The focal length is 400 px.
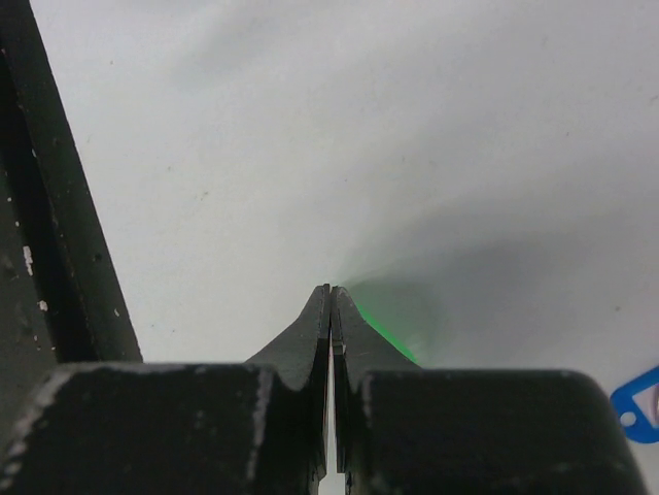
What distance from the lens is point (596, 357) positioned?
0.16 meters

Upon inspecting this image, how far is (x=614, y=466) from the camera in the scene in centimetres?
2.9

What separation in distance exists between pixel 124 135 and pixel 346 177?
0.12 meters

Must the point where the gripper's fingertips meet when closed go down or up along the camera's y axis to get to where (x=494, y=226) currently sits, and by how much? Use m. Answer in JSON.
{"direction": "up", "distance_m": 0.027}

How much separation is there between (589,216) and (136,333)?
207 mm

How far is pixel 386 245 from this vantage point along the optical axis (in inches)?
6.85

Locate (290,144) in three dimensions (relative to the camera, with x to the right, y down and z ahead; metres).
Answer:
(-0.020, -0.048, 0.183)

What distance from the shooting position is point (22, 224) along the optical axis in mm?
206

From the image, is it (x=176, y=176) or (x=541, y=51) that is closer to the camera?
(x=541, y=51)

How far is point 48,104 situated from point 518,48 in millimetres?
236

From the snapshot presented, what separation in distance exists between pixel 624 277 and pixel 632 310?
0.01 m

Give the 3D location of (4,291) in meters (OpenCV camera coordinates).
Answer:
(-0.169, 0.021, 0.204)

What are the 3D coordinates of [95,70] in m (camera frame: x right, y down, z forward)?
(-0.122, -0.092, 0.204)

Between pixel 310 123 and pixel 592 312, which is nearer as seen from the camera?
pixel 592 312

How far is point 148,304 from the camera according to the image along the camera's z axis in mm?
192

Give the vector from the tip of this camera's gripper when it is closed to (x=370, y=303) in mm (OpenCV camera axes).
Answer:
(17, 6, 24)

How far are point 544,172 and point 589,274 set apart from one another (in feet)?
0.15

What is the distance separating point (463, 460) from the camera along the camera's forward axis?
0.03 meters

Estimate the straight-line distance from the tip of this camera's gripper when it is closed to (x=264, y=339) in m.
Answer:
0.05

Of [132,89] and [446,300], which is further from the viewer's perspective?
[132,89]

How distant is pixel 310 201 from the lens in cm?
18.1

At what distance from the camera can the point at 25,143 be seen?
0.715 feet

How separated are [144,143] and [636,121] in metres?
0.22

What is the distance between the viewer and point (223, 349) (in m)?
0.18

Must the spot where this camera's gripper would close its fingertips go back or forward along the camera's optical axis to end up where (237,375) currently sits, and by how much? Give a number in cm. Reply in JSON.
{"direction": "back", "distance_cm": 11.5}
